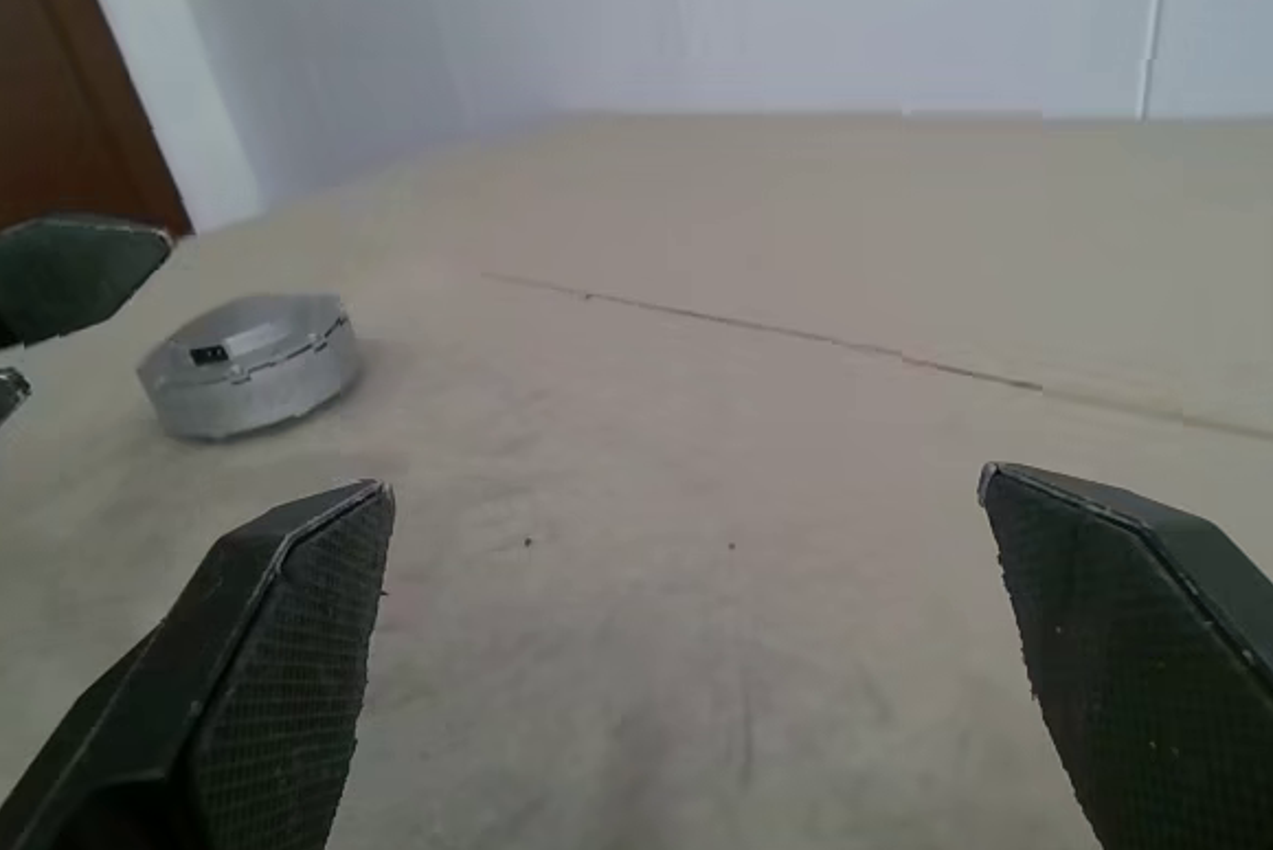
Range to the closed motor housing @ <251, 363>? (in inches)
13.7 inches
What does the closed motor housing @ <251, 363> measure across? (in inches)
3.4 inches
